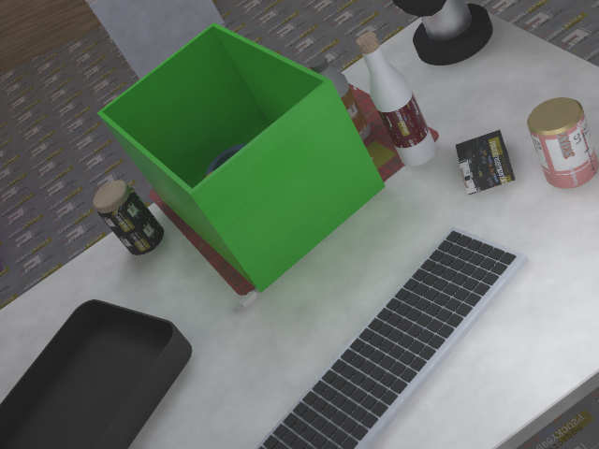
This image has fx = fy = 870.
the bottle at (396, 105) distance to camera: 1.30 metres.
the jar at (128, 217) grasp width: 0.07 metres.
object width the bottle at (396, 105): 0.06 metres.
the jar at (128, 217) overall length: 0.14 metres.
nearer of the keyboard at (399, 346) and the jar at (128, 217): The keyboard.
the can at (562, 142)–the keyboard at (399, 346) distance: 0.35 metres.
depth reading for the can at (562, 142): 1.15 metres.
